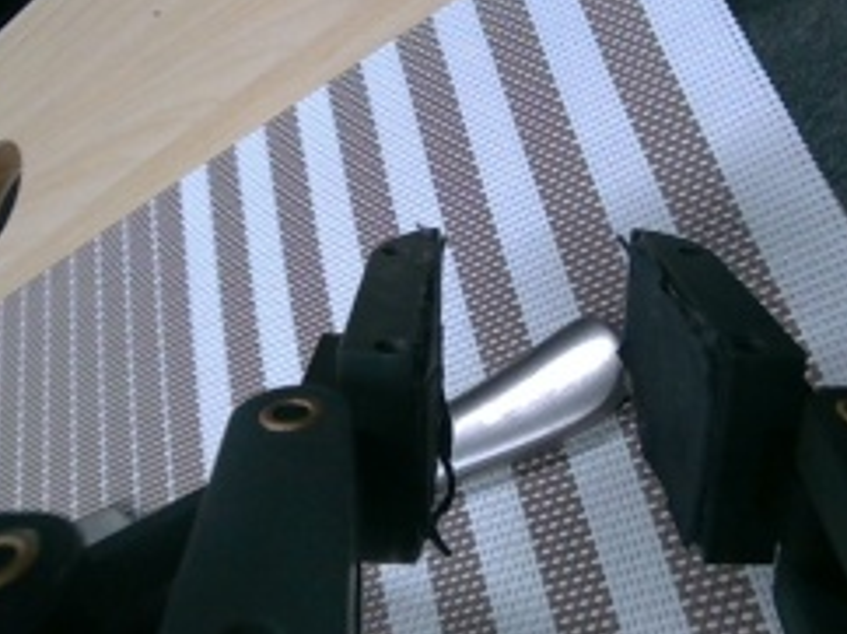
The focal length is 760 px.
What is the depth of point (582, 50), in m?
0.162
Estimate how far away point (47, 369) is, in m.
0.230
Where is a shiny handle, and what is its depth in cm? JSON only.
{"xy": [540, 383], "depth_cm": 13.9}
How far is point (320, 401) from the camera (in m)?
0.072
